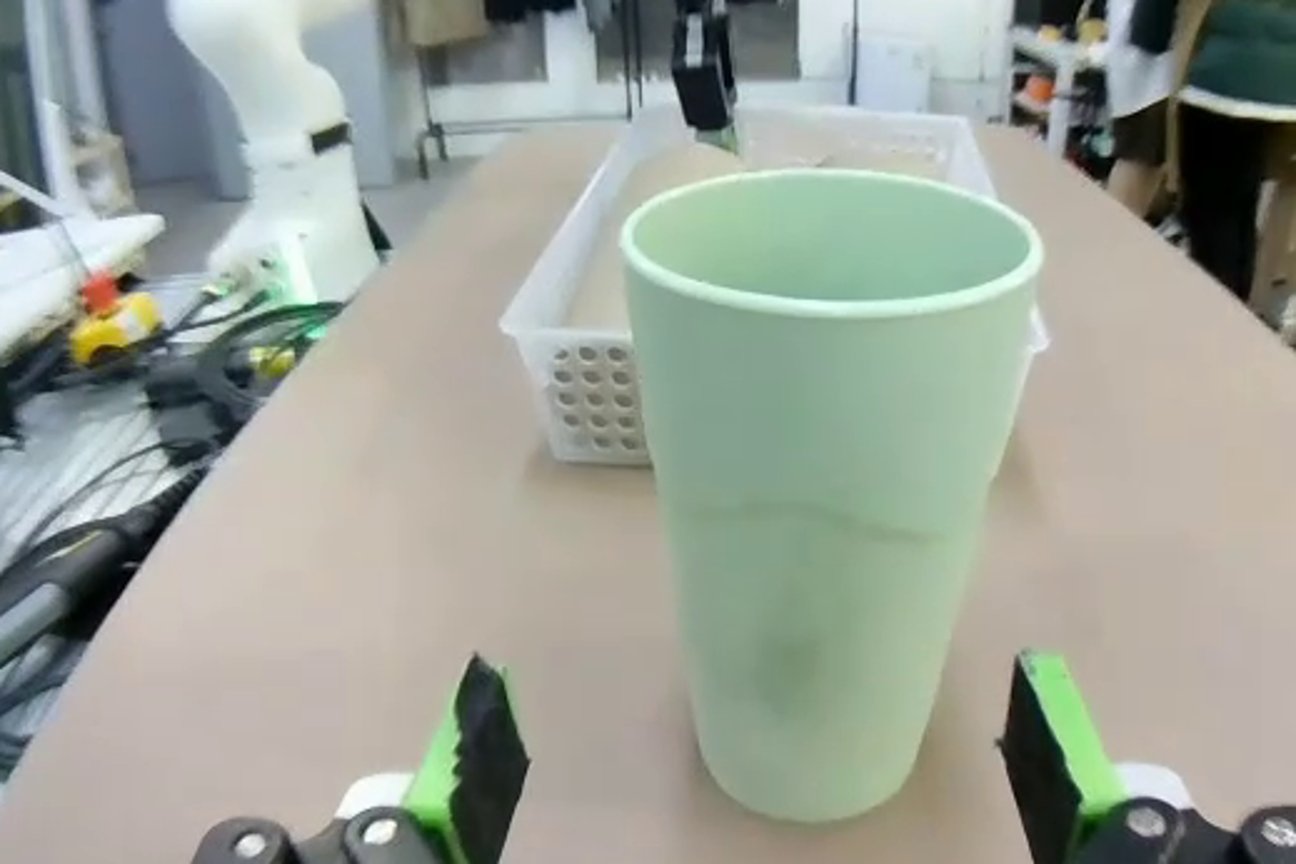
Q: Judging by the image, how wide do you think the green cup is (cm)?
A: Something like 7.0 cm.
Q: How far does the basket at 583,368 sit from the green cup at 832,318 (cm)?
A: Just about 22.3 cm.
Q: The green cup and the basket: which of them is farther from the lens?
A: That would be the basket.
